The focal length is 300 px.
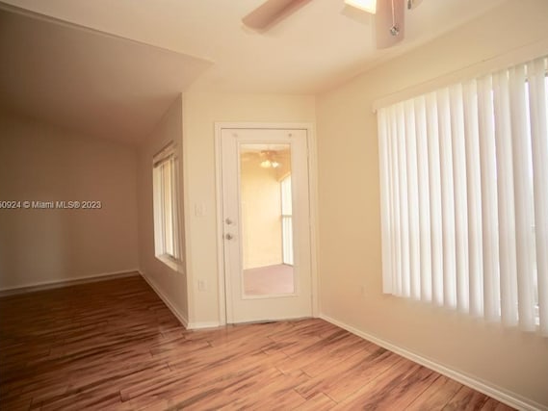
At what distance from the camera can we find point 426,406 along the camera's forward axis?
1.78 m

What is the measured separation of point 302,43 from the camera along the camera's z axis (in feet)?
7.13

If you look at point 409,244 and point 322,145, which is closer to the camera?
point 409,244

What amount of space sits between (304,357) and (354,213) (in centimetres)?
134

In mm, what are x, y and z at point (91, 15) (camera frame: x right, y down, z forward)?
(-1164, -1210, 1927)

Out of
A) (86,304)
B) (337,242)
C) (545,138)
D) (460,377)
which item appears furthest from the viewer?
(86,304)

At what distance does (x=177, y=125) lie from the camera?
10.6ft

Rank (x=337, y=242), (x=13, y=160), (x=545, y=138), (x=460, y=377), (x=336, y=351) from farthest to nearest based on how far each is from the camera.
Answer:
(x=13, y=160)
(x=337, y=242)
(x=336, y=351)
(x=460, y=377)
(x=545, y=138)

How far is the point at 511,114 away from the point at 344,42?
3.93ft

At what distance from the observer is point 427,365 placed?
2195 millimetres

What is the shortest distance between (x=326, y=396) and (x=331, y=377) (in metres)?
0.21

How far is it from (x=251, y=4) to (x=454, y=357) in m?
2.68

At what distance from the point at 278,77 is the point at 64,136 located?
14.6 ft

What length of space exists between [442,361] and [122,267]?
17.9ft

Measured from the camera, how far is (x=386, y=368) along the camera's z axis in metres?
2.21

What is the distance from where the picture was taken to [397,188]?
2.35 m

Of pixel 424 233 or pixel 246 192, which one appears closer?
pixel 424 233

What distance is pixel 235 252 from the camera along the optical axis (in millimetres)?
3171

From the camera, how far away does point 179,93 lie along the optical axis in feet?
10.2

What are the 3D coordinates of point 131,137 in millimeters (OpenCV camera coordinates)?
(-2396, -1153, 5073)

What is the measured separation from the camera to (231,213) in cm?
316

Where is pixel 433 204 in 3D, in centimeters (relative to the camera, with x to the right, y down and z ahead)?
(117, -1, 211)
